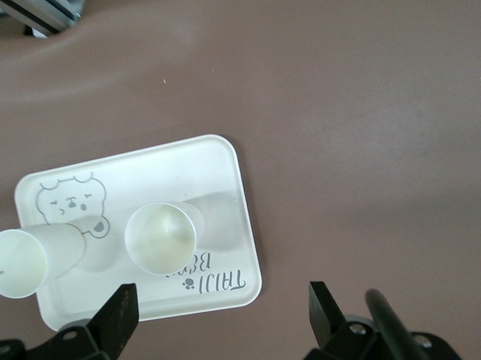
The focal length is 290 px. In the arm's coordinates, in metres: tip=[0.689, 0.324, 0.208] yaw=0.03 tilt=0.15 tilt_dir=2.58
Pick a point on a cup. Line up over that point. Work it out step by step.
Cup: pixel (164, 232)
Going straight down, the gripper lands at: (252, 222)
Error right in the image ~ -0.117 m
Error up in the image ~ -0.013 m
Image right, in the arm's axes = (cos(yaw), sin(yaw)) = (cos(0.03), sin(0.03)) = (1.000, 0.030)
Image up, in the arm's axes = (-sin(yaw), cos(yaw)) = (-0.030, 1.000)
Move = error right * image right + error up * image up = -0.117 * (1.000, 0.030) + (-0.013) * (-0.030, 1.000) = (-0.117, -0.017) m
Goal = tip + move = (0.689, 0.324) + (-0.117, -0.017) = (0.572, 0.307) m
Distance to move = sqrt((-0.117)**2 + (-0.017)**2) = 0.118 m
Lined up before moving (within 0.02 m)? 0.118 >= 0.02, so no
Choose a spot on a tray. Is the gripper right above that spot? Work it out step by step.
Tray: pixel (92, 195)
Going straight down, the gripper lands at: (252, 222)
Error right in the image ~ -0.217 m
Error up in the image ~ 0.035 m
Image right, in the arm's axes = (cos(yaw), sin(yaw)) = (cos(0.03), sin(0.03)) = (1.000, 0.030)
Image up, in the arm's axes = (-sin(yaw), cos(yaw)) = (-0.030, 1.000)
Move = error right * image right + error up * image up = -0.217 * (1.000, 0.030) + 0.035 * (-0.030, 1.000) = (-0.218, 0.028) m
Goal = tip + move = (0.689, 0.324) + (-0.218, 0.028) = (0.471, 0.352) m
Distance to move = sqrt((-0.218)**2 + 0.028**2) = 0.220 m
Lined up (within 0.02 m)? 0.220 >= 0.02, so no
